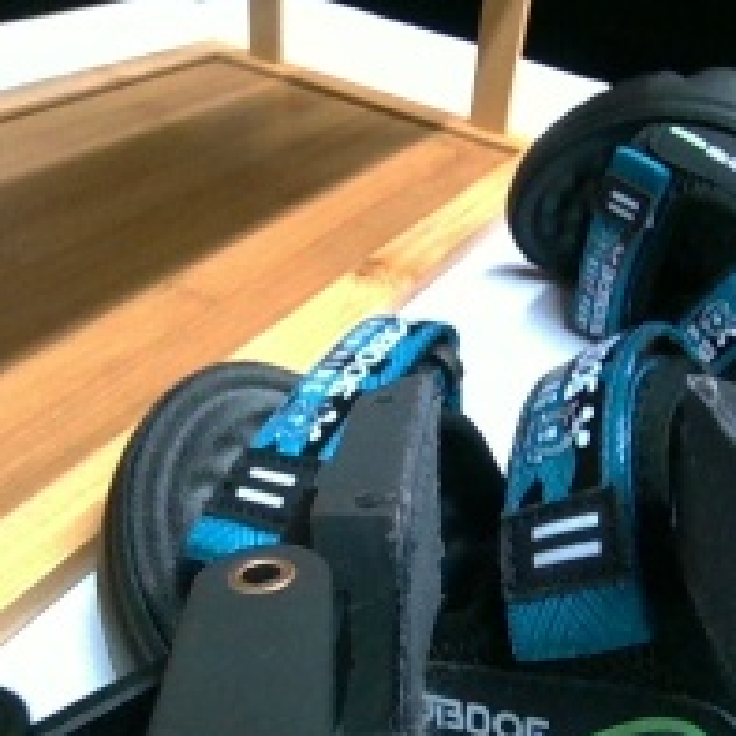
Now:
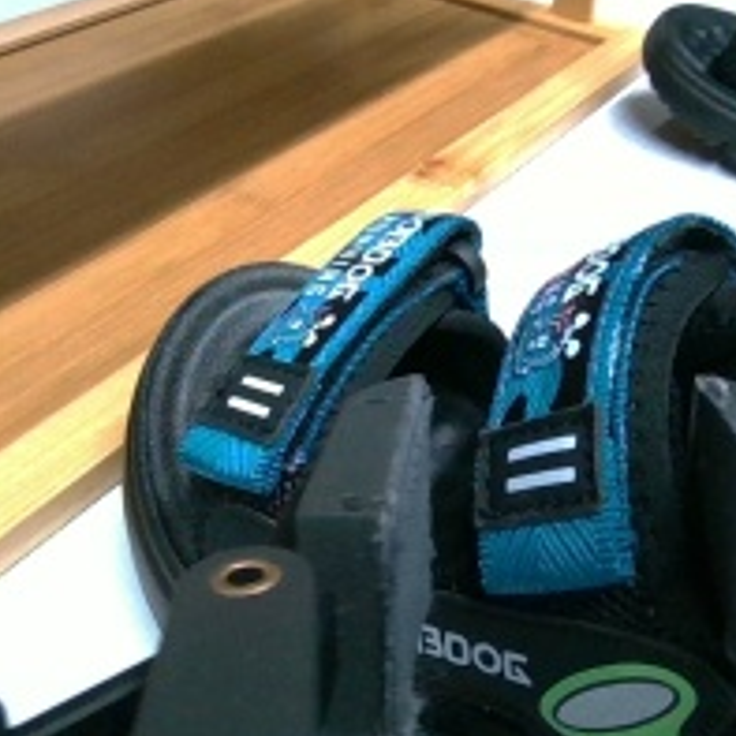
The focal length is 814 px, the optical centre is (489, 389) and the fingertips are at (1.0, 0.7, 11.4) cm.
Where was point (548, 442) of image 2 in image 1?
[570, 520]
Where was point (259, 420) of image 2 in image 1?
[272, 509]
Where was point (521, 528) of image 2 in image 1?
[550, 598]
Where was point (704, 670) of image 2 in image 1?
[718, 716]
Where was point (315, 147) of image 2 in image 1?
[253, 245]
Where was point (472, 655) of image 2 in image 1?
[493, 725]
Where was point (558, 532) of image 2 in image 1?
[586, 599]
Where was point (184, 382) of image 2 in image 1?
[164, 478]
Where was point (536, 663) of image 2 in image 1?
[556, 726]
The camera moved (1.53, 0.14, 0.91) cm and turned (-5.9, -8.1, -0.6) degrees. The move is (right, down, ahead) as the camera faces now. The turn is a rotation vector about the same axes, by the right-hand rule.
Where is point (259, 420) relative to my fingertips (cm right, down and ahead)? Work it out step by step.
Match in image 1: (272, 509)
Lens distortion: small
With the camera's turn undone = (272, 509) rotated by (5.9, 8.1, 0.6) degrees = (392, 421)
Parallax in x = 392 - 259 = 133 px
Pixels from centre = 392 - 489 = -97 px
Depth = (focal length · move right - pixels from centre · move ahead) / parallax = (814 · 1.53 - (-97) · 0.91) / 133 = (1245.42 - (-88.27)) / 133 = 1333.69 / 133 = 10.0 cm
Right of the camera = (x - centre x) · depth / focal length = (259 - 489) · 10.0 / 814 = -2.8 cm
Down from the camera = (y - centre y) · depth / focal length = (420 - 389) · 10.0 / 814 = 0.4 cm
Offset = (right, down, depth) - fingertips = (-2.8, 0.4, 10.0) - (1.0, 0.7, 11.4) = (-3.8, -0.3, -1.4) cm
Would the fingertips close on that exact spot? maybe
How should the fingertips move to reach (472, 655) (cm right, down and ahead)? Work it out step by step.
Match in image 1: (493, 725)
Lens distortion: small
With the camera's turn undone = (493, 725) rotated by (5.9, 8.1, 0.6) degrees = (604, 634)
Parallax in x = 604 - 472 = 132 px
Pixels from centre = 604 - 489 = 115 px
Depth = (focal length · move right - pixels from centre · move ahead) / parallax = (814 · 1.53 - 115 · 0.91) / 132 = (1245.42 - 104.65) / 132 = 1140.77 / 132 = 8.6 cm
Right of the camera = (x - centre x) · depth / focal length = (472 - 489) · 8.6 / 814 = -0.2 cm
Down from the camera = (y - centre y) · depth / focal length = (655 - 389) · 8.6 / 814 = 2.8 cm
Offset = (right, down, depth) - fingertips = (-0.2, 2.8, 8.6) - (1.0, 0.7, 11.4) = (-1.2, 2.1, -2.8) cm
Would the fingertips close on that exact spot? maybe
